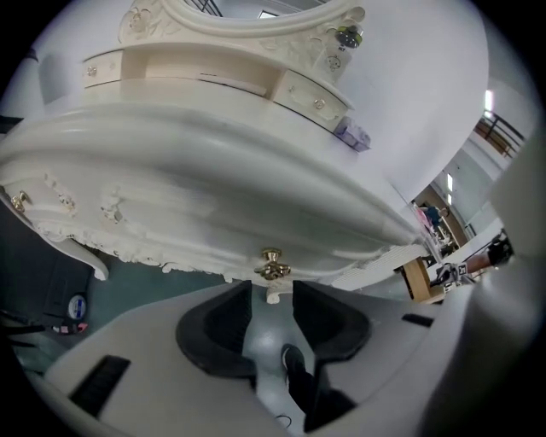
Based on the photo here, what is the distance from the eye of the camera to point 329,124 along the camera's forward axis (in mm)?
261

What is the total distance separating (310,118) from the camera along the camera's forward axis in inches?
9.64

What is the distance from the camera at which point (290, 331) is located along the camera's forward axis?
1.899ft

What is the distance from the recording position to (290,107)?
0.740ft

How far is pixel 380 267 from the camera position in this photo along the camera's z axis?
566 mm

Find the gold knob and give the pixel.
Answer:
(271, 266)

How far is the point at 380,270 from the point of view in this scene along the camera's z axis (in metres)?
0.58

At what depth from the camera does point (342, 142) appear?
283 mm

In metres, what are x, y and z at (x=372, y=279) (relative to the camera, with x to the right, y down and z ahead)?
(0.624, 0.378, 0.639)

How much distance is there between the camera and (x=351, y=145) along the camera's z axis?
0.29 metres
